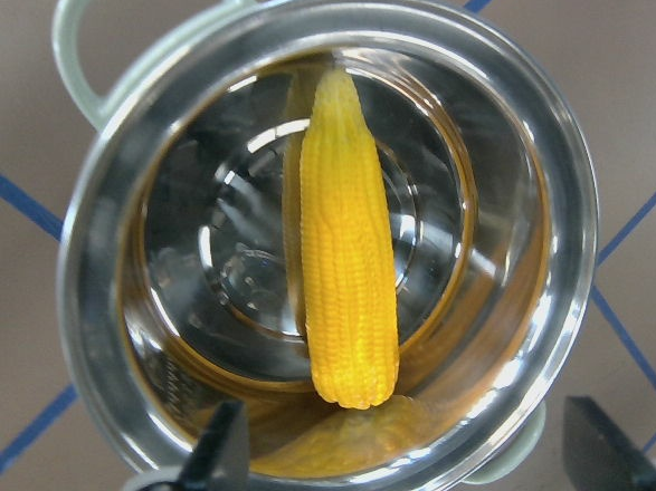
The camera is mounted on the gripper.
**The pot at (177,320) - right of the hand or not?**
No

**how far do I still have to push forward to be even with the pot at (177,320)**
Still 0.109 metres.

